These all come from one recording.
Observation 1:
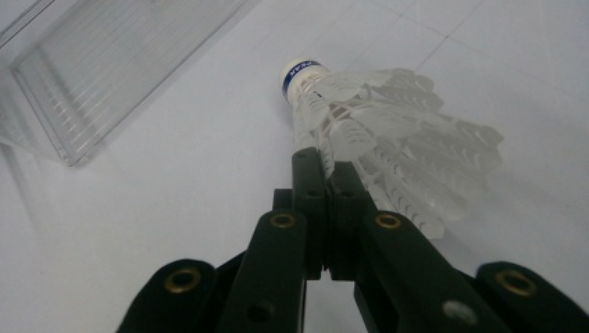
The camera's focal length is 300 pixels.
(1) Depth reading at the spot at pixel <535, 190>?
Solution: Looks like 12.5 cm.
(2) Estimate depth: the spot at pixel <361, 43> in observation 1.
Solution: Its depth is about 17.5 cm.
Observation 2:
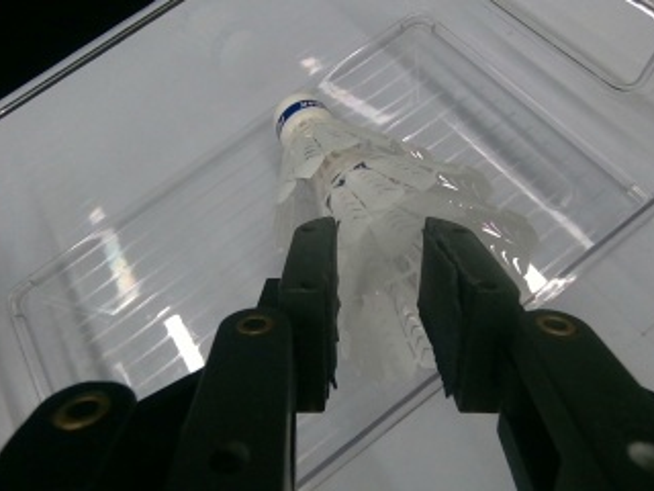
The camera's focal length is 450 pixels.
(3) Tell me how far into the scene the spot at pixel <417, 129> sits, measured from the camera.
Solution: It's 21.0 cm away.
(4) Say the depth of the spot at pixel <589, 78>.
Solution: I'd estimate 20.2 cm.
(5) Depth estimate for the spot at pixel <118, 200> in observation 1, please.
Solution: The spot at pixel <118, 200> in observation 1 sits about 18.2 cm away.
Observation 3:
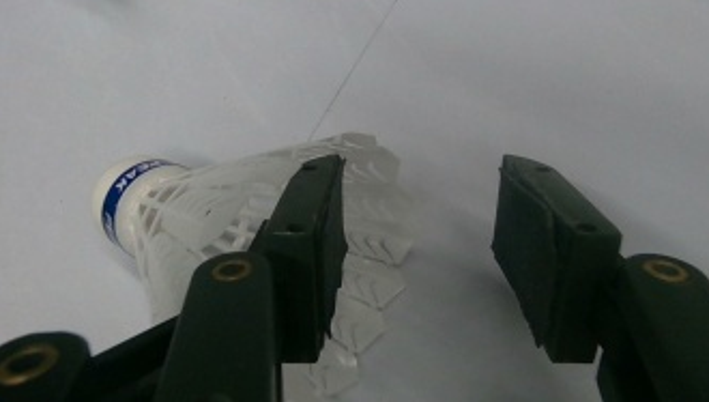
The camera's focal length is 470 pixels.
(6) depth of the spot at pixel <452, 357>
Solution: Its depth is about 11.1 cm.
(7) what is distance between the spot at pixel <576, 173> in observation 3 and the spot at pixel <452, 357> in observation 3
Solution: Roughly 5.6 cm in a straight line.
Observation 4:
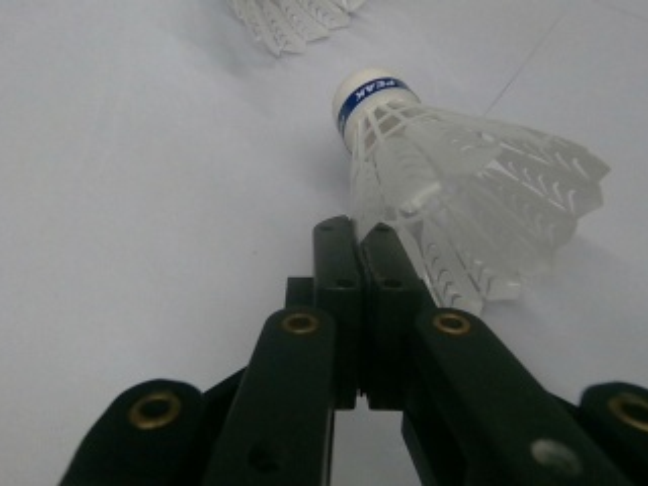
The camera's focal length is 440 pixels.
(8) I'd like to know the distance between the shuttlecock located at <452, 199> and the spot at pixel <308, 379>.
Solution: Just about 7.9 cm.
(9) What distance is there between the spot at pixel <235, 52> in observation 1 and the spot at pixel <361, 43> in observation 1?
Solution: It comes to 8.2 cm.
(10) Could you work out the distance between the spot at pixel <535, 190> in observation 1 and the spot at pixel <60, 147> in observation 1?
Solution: Estimated: 27.9 cm.
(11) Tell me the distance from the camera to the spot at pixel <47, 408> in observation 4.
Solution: Roughly 12.8 cm from the viewpoint.
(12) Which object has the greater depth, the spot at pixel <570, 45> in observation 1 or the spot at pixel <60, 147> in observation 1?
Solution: Looks like the spot at pixel <60, 147> in observation 1.
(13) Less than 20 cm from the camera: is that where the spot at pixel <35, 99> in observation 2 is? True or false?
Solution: False
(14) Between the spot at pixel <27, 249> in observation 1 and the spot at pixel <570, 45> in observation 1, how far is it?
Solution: The distance is about 32.1 cm.
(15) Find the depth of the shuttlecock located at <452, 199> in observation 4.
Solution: Close to 12.2 cm.
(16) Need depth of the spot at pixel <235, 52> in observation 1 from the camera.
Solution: Close to 20.0 cm.
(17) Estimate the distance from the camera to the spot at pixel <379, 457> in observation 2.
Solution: I'd say 16.1 cm.
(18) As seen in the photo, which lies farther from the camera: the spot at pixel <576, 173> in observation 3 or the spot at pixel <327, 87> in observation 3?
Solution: The spot at pixel <327, 87> in observation 3 is more distant.
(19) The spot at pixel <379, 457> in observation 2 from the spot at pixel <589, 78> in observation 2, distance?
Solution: Just about 19.1 cm.
